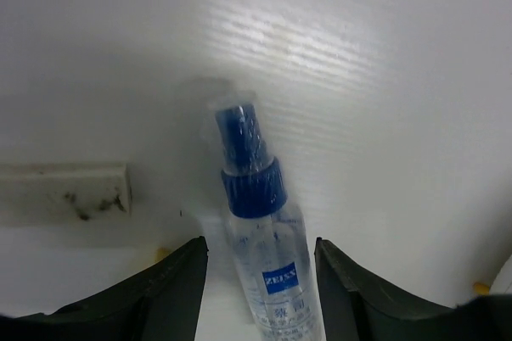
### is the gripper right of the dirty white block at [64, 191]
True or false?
true

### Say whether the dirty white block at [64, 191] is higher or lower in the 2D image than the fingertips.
higher

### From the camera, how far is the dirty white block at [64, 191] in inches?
approximately 4.5 inches

